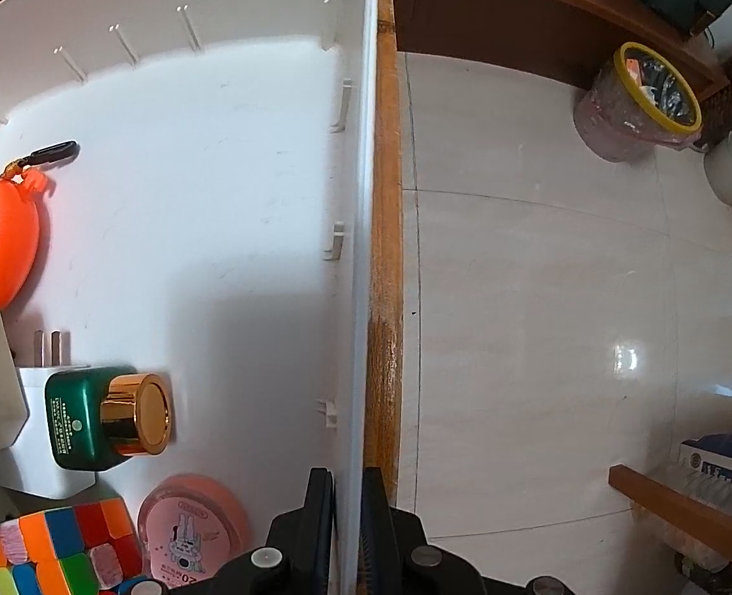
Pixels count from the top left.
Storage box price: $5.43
### Find the depth of the bin seen at (213, 195). A rough figure will do.
~16 cm

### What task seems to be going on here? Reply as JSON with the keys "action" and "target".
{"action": "gripping or lining up with the edge", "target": "side wall of the white container"}

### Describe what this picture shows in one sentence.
A gripper is positioned over the side wall of a white container holding several small items, with a tiled floor to the right.

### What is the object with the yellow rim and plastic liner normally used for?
It is used for holding rubbish.

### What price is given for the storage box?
The storage box is priced at $5.43.

### From the bin seen at (213, 195), how far is the spot at pixel (73, 385)? A rough figure will do.
~10 cm

### Estimate depth: the spot at pixel (121, 390). A rough figure will do.
~12 cm

